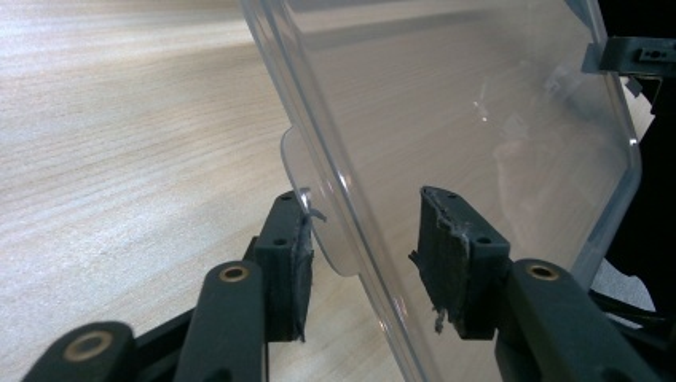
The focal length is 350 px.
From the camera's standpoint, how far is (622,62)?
25.2 cm

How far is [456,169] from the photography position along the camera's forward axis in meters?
0.19

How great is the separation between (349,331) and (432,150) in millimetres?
108

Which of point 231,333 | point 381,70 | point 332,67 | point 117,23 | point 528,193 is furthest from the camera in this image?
point 528,193

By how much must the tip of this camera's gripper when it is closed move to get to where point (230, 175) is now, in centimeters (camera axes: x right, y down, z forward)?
(-5.1, -1.3, 1.8)

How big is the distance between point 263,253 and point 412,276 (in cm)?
7.8

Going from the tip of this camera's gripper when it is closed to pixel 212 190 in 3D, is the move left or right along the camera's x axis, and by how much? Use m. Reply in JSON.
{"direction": "left", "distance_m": 0.055}

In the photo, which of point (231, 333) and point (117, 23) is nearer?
point (231, 333)

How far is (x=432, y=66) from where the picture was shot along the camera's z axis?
0.22 metres

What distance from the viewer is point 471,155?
206mm

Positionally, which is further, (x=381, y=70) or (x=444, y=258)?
(x=381, y=70)

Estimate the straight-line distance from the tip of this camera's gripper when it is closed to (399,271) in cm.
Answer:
3.2

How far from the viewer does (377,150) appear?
0.17m

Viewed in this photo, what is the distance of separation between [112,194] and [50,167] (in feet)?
0.06

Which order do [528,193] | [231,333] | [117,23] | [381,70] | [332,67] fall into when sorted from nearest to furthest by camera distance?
[231,333] → [117,23] → [332,67] → [381,70] → [528,193]

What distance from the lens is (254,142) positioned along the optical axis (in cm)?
14.3

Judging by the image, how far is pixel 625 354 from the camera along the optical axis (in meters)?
0.05

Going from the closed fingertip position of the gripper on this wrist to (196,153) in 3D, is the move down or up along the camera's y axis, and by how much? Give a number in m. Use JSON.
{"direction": "up", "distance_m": 0.022}

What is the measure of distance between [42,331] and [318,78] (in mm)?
134

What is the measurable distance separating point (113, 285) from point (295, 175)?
62mm

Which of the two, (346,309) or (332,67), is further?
(332,67)

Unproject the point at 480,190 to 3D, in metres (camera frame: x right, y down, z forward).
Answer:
(0.081, -0.001, 0.197)

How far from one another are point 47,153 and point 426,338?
5.35 inches

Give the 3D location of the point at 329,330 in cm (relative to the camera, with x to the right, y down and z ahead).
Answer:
(-0.3, 5.0, 12.3)

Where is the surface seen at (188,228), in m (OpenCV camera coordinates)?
(-0.050, 0.012, 0.116)

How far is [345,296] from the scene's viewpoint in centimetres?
12.6

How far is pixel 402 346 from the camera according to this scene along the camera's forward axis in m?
0.11
